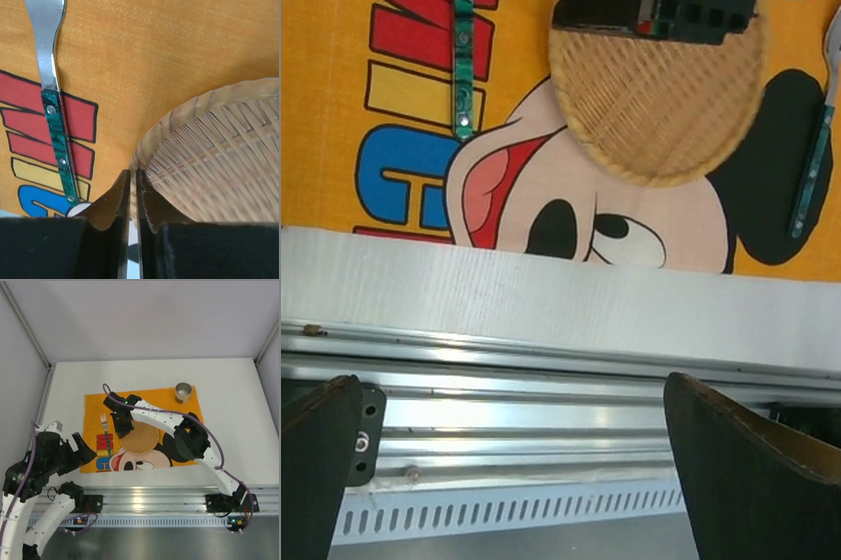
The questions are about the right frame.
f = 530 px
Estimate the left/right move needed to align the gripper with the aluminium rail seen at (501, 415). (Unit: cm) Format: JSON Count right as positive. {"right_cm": -0.7}
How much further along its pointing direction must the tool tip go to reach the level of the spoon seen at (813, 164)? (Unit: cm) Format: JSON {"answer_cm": 32.4}
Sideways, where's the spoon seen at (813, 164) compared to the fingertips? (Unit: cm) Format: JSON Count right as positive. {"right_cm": 26.8}
